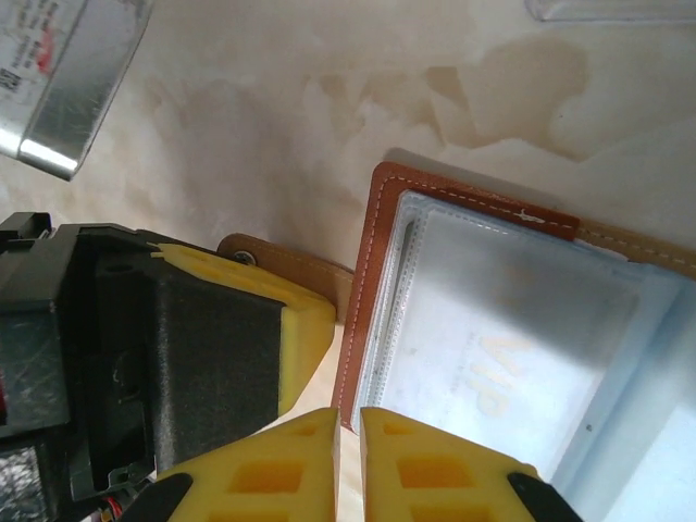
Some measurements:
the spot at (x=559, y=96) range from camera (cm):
10
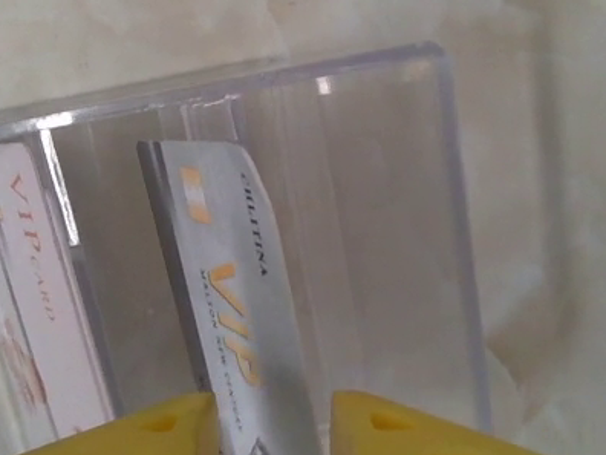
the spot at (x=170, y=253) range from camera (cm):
16
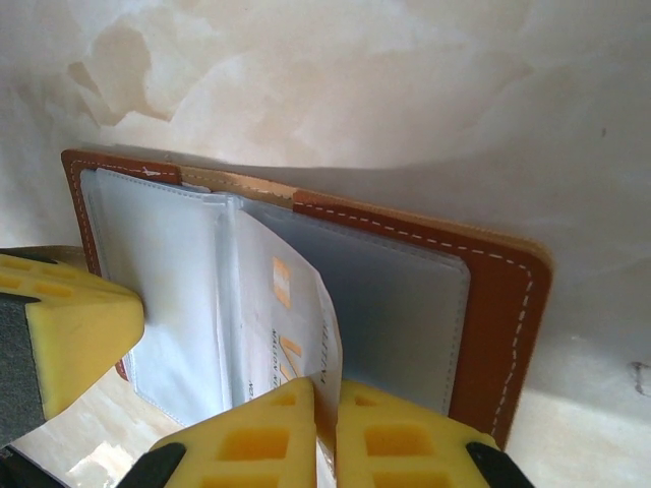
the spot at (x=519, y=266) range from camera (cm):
8
